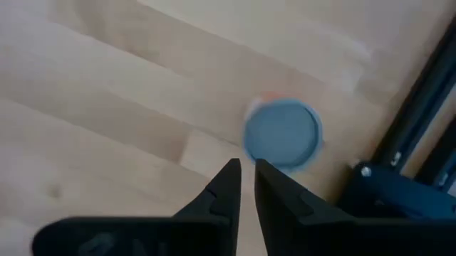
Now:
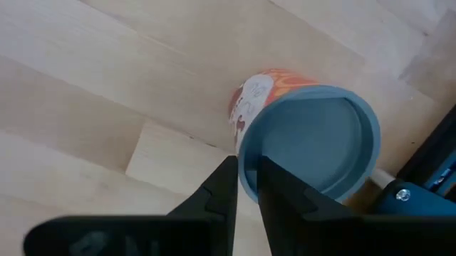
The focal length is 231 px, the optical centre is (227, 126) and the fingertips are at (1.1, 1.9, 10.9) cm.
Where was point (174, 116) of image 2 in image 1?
[209, 126]
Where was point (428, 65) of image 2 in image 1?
[370, 82]
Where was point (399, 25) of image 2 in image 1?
[344, 60]
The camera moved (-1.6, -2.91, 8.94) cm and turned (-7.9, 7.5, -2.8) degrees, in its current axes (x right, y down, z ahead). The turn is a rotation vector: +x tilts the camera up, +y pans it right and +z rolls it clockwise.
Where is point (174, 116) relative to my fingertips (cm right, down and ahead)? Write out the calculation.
Same point in image 1: (209, 126)
Lens distortion: small
Without the rotation = (209, 126) rotated by (7.9, -7.5, 2.8) degrees = (179, 92)
Parallax in y = 92 - 116 = -24 px
Pixels from centre = 92 - 126 = -34 px
Depth = (focal length · move down - pixels from centre · move ahead) / parallax = (231 · (-2.91) - (-34) · 8.94) / (-24) = (-672.21 - (-303.96)) / (-24) = -368.25 / (-24) = 15.3 cm
Right of the camera = (x - centre x) · depth / focal length = (174 - 227) · 15.3 / 231 = -3.5 cm
Down from the camera = (y - centre y) · depth / focal length = (116 - 126) · 15.3 / 231 = -0.7 cm
From the fingertips = (right, down, depth) - fingertips = (-3.5, -0.7, 15.3) - (1.1, 1.9, 10.9) = (-4.6, -2.6, 4.4) cm
Would closing now pinch that exact spot? no
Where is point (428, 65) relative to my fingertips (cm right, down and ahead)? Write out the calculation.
Same point in image 1: (370, 82)
Lens distortion: small
Without the rotation = (370, 82) rotated by (7.9, -7.5, 2.8) degrees = (338, 58)
Parallax in x = 338 - 428 = -90 px
Pixels from centre = 338 - 227 = 111 px
Depth = (focal length · move right - pixels from centre · move ahead) / parallax = (231 · (-1.6) - 111 · 8.94) / (-90) = (-369.6 - 992.34) / (-90) = -1361.94 / (-90) = 15.1 cm
Right of the camera ≈ 13.3 cm
Down from the camera ≈ -4.1 cm
From the fingertips = (right, down, depth) - fingertips = (13.3, -4.1, 15.1) - (1.1, 1.9, 10.9) = (12.2, -6.0, 4.2) cm
Would closing now pinch that exact spot? no
